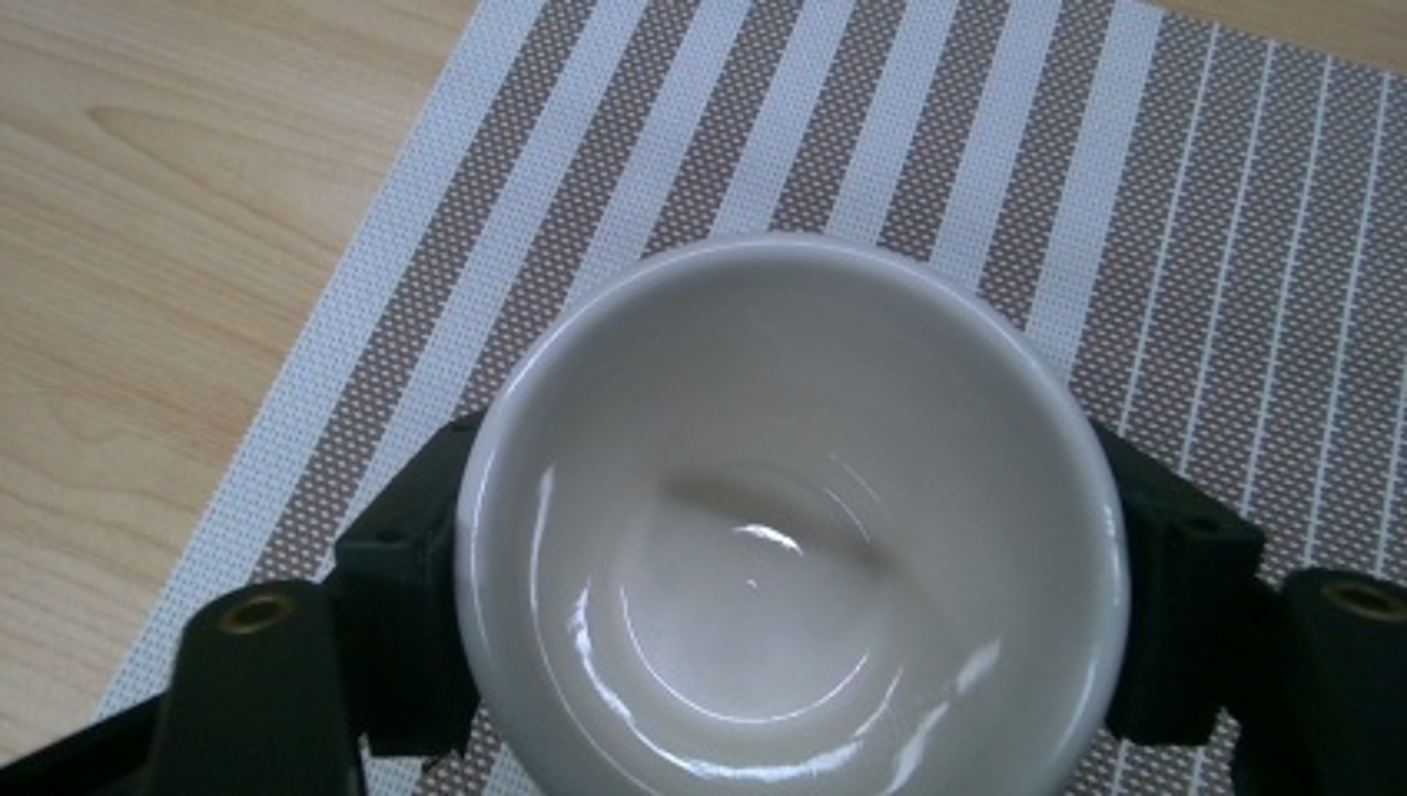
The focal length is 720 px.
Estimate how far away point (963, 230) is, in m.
0.153
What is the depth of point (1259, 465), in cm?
14.1
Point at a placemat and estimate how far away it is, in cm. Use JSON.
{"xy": [1126, 160], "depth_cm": 15.7}
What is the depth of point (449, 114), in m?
0.160
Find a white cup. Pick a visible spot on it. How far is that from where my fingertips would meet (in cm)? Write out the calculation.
Where the fingertips would meet: pixel (759, 439), depth ≈ 11.2 cm
White cup: pixel (794, 578), depth ≈ 9.6 cm
Forward = object depth − fingertip depth = 9.6 − 11.2 = -1.6 cm
Right of the fingertips ≈ 0.3 cm
Down from the fingertips ≈ 1.8 cm
Distance = √(forward² + right² + down²) = √((-1.6)² + 0.3² + 1.8²) = 2.4 cm
